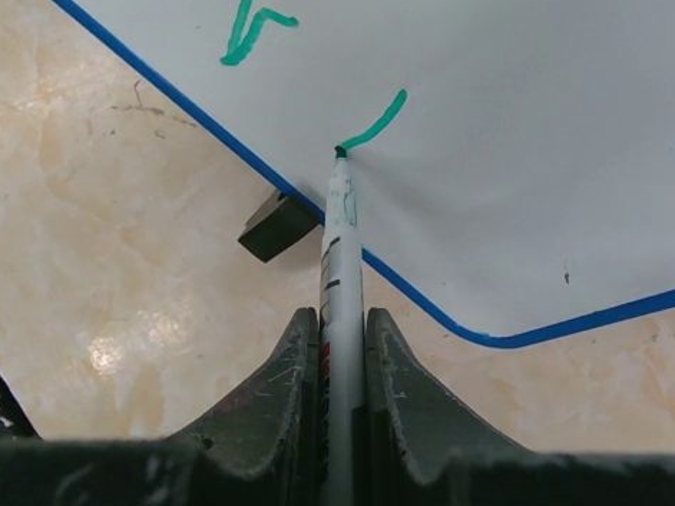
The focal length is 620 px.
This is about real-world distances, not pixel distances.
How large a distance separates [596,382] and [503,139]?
0.16 meters

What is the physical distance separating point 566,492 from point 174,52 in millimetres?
178

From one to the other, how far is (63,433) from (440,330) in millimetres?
154

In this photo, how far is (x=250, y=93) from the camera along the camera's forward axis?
182 millimetres

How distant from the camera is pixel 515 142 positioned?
0.506 ft

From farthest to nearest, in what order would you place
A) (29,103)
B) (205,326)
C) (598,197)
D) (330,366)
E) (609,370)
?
(609,370) > (205,326) > (29,103) > (598,197) > (330,366)

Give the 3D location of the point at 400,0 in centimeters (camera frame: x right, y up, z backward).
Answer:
(1.4, 5.8, -13.9)

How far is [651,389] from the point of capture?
0.27 metres

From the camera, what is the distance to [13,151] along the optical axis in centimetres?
21.8

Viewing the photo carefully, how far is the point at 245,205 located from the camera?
0.23m

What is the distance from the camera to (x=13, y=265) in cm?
22.8

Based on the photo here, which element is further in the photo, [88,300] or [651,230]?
[88,300]

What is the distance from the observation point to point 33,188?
0.22 metres

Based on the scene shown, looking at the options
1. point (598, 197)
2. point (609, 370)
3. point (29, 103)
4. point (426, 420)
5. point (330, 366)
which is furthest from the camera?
point (609, 370)

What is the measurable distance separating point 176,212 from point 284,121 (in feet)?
0.22

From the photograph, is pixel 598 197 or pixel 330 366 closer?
pixel 330 366

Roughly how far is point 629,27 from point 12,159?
0.20m

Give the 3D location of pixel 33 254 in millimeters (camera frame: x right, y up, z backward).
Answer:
(-109, 0, -228)

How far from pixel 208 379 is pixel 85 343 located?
48mm

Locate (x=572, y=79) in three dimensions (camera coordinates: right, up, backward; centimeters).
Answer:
(5.2, 3.9, -13.4)

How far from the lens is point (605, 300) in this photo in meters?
0.18

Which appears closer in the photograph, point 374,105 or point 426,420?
point 426,420

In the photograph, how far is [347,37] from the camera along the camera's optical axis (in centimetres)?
15.3
